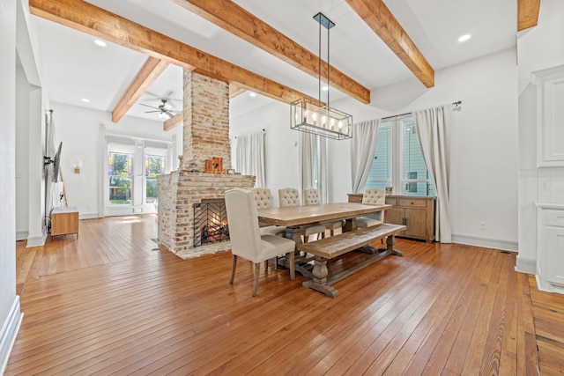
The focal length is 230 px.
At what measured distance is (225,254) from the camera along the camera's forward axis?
142 inches

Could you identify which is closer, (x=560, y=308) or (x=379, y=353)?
(x=379, y=353)

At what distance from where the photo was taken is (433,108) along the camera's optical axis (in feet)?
14.6

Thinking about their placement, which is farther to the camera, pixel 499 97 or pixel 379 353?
pixel 499 97

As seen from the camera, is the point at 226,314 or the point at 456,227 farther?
the point at 456,227

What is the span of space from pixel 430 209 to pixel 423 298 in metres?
2.53

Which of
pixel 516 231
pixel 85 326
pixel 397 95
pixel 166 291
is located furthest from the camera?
pixel 397 95

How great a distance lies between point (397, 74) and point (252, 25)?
10.2 feet

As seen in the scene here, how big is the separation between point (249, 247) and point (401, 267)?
2.06 m

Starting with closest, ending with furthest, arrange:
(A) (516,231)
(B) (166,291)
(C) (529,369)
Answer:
(C) (529,369) → (B) (166,291) → (A) (516,231)

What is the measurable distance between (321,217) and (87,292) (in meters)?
2.47

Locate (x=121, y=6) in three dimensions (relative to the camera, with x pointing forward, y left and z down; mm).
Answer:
(2820, 1936, -2185)

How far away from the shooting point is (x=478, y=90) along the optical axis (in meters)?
4.03

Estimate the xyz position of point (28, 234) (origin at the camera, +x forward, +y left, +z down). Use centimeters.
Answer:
(388, 420, 77)

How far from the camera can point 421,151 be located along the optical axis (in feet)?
15.1

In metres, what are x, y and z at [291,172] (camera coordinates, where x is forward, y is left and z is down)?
(6.70, -0.26, -0.45)

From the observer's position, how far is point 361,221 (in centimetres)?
390

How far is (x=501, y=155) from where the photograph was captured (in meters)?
3.83

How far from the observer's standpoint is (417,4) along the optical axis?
9.18 feet

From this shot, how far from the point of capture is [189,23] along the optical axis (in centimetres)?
309

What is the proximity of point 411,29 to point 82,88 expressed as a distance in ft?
22.8

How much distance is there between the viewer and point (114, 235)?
4777 mm

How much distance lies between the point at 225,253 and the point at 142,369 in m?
2.34
